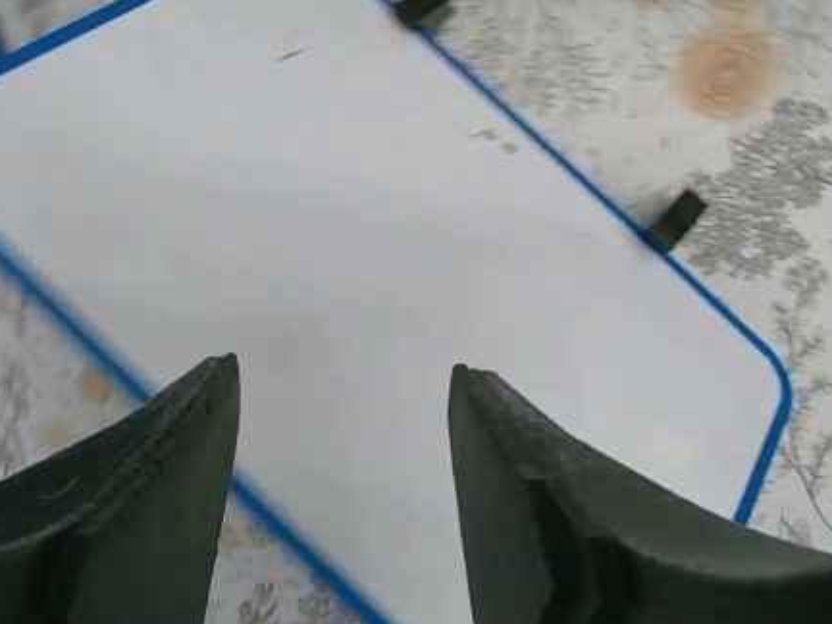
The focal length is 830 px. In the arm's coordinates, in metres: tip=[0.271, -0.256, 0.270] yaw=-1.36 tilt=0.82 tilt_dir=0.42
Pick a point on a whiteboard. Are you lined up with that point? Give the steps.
Whiteboard: pixel (239, 170)
Spot straight below the gripper: (429, 309)
Offset right in the image ≈ -0.065 m
Offset up in the image ≈ 0.048 m
Image right, in the arm's axes = (cos(yaw), sin(yaw)) = (cos(-1.36), sin(-1.36)) = (0.209, -0.978)
Image up, in the arm's axes = (-sin(yaw), cos(yaw)) = (0.978, 0.209)
Move = offset right * image right + offset up * image up = -0.065 * (0.209, -0.978) + 0.048 * (0.978, 0.209) = (0.033, 0.074) m
Goal = tip + move = (0.271, -0.256) + (0.033, 0.074) = (0.304, -0.182) m
Length of the move = sqrt(0.033^2 + 0.074^2) = 0.081 m
Lined up (within 0.02 m)? 0.081 >= 0.02, so no
